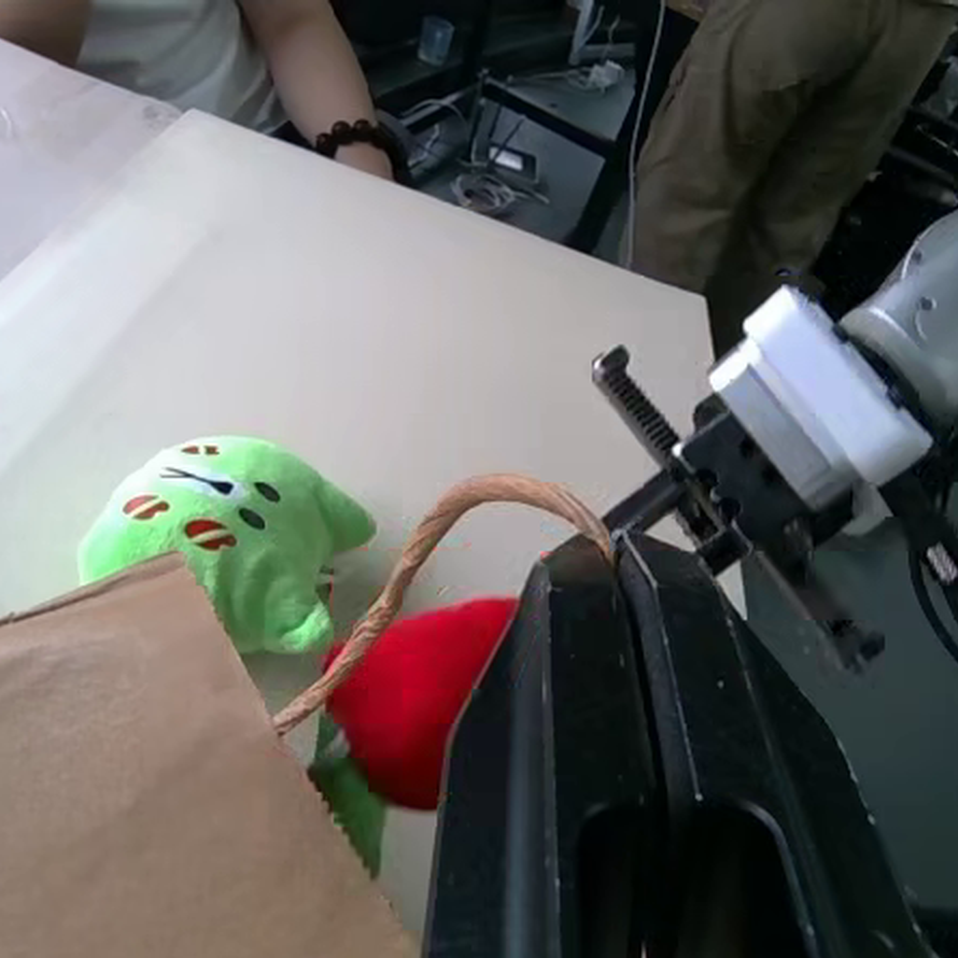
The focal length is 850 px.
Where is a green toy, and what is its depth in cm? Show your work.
Pixel: (255, 522)
Edge pixels: (119, 485), (319, 576)
Span in pixels = √((319 − 119)² + (576 − 485)²) = 220 px
Actual span ≈ 6.6 cm
Distance = focal length × actual span / span in pixels = 850 × 6.6 / 220 = 25.5 cm
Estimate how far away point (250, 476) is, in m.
0.269
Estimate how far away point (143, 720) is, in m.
0.120
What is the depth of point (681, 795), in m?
0.060
